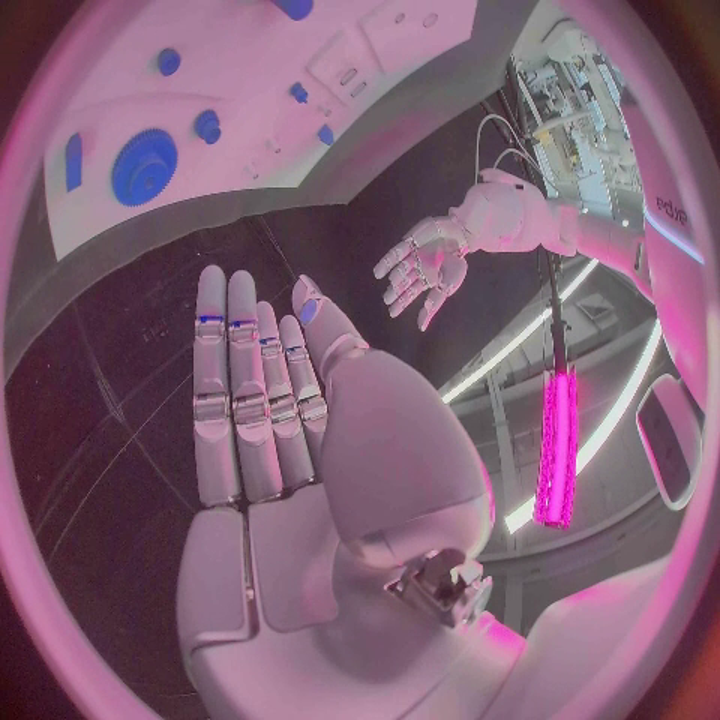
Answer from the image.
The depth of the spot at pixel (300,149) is 0.18 meters.
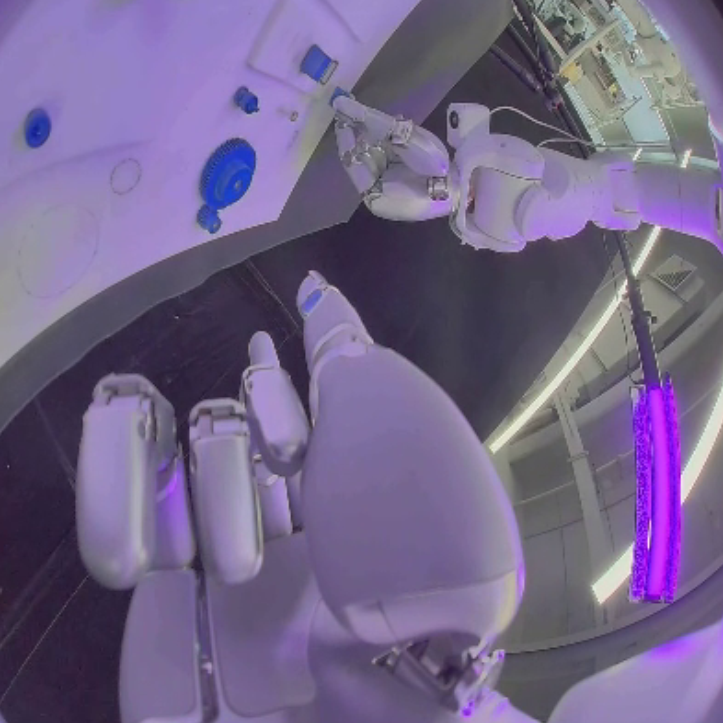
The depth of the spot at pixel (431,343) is 1.06 meters.
